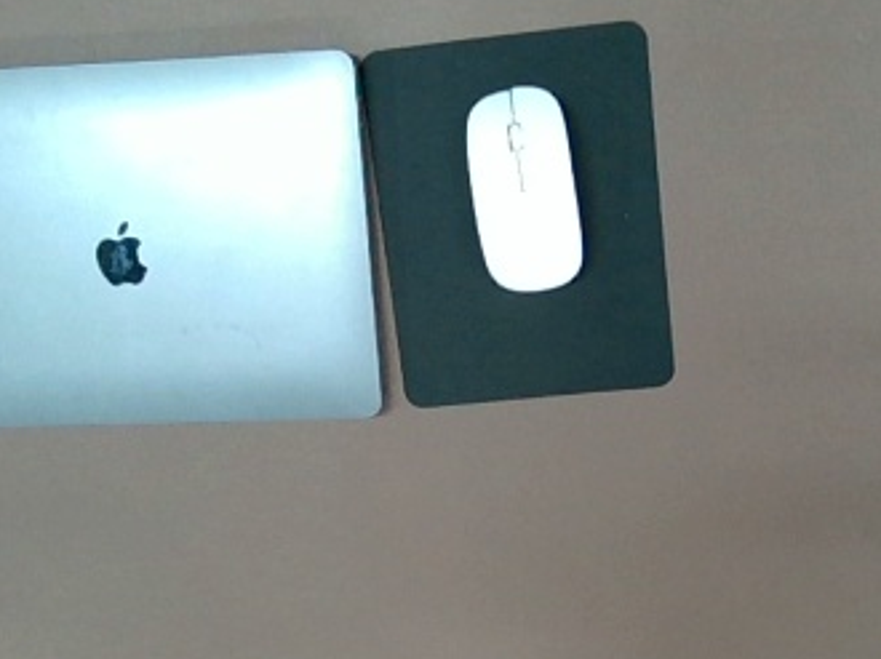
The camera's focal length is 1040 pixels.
| the mouse seen at 524,188 - width (cm) | 5.8 |
| the mouse seen at 524,188 longest visible dimension (cm) | 11.4 |
